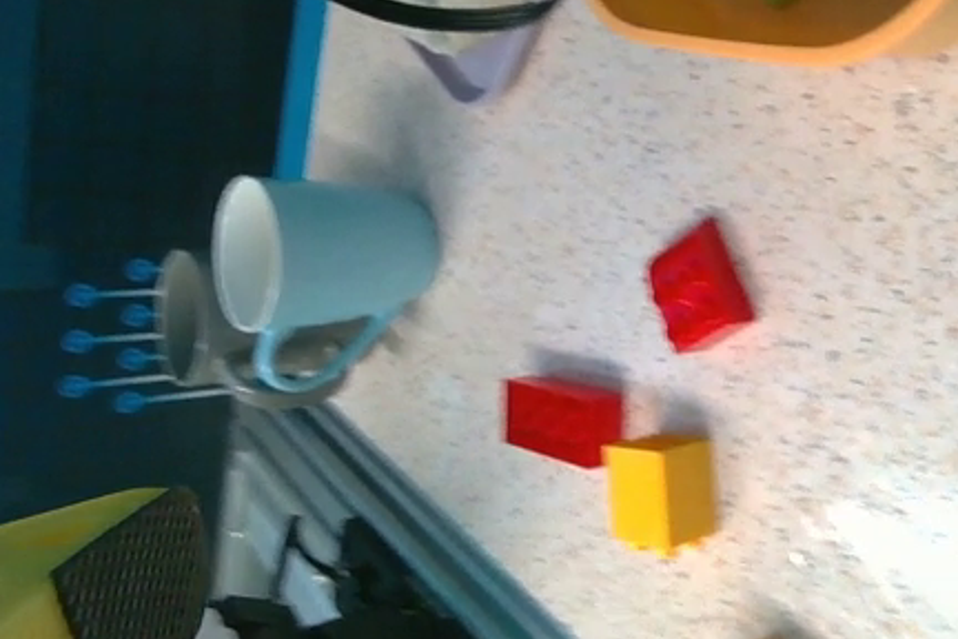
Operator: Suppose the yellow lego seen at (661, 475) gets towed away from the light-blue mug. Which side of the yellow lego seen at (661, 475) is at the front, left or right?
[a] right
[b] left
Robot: a
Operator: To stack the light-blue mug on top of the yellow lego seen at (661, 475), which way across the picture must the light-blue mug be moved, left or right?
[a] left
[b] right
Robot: b
